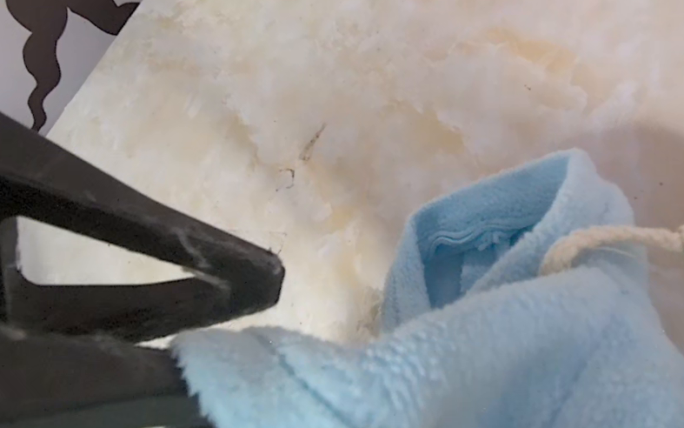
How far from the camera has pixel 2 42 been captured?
1.831 ft

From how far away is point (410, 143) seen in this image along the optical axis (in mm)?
274

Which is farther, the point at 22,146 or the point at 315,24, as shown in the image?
the point at 315,24

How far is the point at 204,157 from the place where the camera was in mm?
376

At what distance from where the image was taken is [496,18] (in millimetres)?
266

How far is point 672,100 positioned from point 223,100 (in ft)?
0.892

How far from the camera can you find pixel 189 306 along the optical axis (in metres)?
0.155

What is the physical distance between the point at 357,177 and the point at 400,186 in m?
0.028

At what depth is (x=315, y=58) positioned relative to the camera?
0.342 metres

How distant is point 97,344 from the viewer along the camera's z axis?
0.109 m

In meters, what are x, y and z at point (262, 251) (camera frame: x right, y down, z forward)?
(-0.019, 0.009, 0.151)

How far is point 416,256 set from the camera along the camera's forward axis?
0.212 m

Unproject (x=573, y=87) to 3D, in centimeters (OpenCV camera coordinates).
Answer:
(9.5, -4.9, 22.8)

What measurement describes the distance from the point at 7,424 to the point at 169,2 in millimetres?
443

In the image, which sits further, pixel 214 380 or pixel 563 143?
pixel 563 143

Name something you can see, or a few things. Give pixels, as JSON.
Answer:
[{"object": "light blue hoodie", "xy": [511, 407]}]

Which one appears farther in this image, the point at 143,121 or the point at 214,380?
the point at 143,121

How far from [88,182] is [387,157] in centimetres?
16.5
